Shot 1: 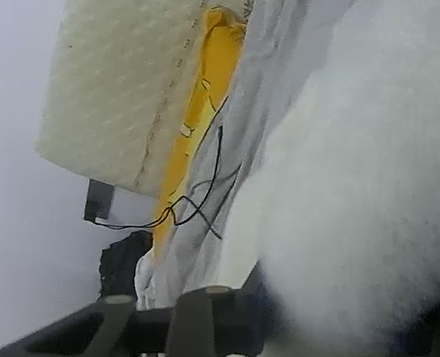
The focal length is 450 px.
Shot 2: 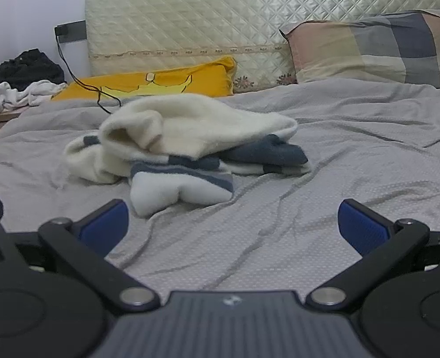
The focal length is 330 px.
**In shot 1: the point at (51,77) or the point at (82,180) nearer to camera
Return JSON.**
{"result": "point at (51,77)"}

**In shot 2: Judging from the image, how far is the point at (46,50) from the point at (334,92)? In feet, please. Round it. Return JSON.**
{"result_ft": 4}

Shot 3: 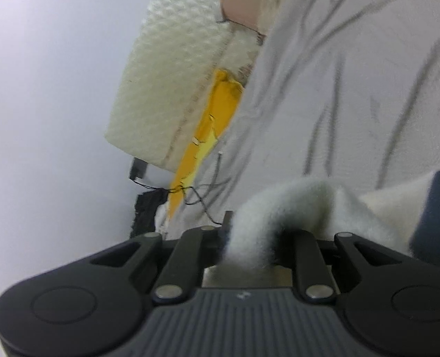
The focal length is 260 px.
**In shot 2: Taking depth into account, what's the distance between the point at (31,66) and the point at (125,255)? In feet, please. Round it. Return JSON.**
{"result_ft": 4}

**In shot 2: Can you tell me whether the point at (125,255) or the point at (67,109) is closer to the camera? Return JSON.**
{"result": "point at (125,255)"}

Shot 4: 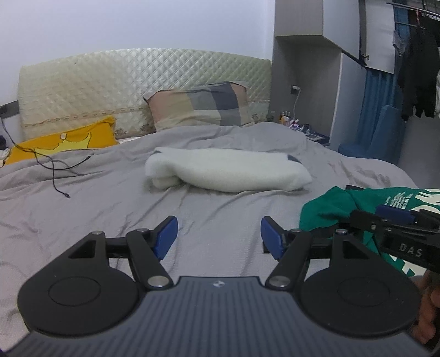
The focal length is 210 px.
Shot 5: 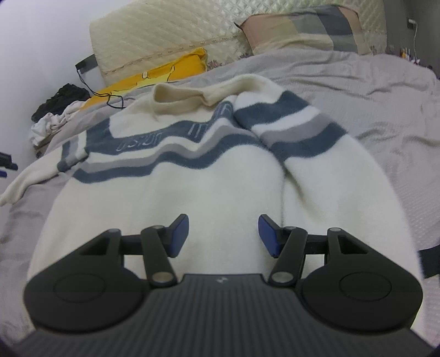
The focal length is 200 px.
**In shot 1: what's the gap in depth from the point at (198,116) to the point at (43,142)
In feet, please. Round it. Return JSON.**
{"result_ft": 1}

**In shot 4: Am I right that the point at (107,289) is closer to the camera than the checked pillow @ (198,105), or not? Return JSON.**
{"result": true}

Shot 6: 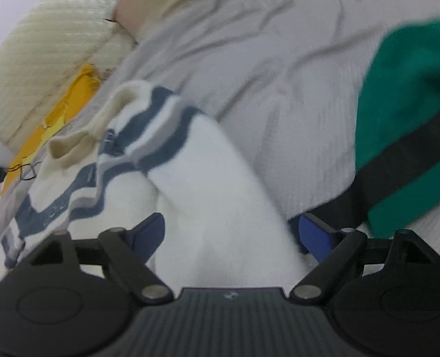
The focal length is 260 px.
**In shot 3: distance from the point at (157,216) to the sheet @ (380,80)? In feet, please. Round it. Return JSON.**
{"result_ft": 4}

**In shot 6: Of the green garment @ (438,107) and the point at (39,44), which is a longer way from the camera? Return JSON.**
{"result": "point at (39,44)"}

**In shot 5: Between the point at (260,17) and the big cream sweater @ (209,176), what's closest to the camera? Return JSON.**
{"result": "big cream sweater @ (209,176)"}

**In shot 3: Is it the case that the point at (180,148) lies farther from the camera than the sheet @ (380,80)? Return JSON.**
{"result": true}

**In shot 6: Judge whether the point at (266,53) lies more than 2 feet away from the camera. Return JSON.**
{"result": false}

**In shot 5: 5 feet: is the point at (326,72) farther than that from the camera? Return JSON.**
{"result": false}

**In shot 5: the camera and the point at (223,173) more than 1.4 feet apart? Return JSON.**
{"result": false}

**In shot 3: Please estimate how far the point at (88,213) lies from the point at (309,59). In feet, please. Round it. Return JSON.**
{"result_ft": 5}

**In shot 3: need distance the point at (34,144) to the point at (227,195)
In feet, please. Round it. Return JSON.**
{"result_ft": 5}

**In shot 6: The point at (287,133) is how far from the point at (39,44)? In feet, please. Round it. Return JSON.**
{"result_ft": 4}

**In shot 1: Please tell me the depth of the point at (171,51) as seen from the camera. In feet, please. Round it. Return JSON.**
{"result_ft": 4}

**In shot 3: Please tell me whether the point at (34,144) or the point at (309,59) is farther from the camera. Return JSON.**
{"result": "point at (34,144)"}

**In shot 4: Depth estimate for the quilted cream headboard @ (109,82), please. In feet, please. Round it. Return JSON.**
{"result_ft": 3}

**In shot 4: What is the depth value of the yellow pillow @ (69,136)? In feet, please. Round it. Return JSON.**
{"result_ft": 3}

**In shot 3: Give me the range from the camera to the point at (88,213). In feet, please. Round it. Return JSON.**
{"result_ft": 5}

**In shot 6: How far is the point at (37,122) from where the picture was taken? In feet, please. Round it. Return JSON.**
{"result_ft": 3}

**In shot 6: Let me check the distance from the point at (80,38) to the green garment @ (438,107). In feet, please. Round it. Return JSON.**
{"result_ft": 4}

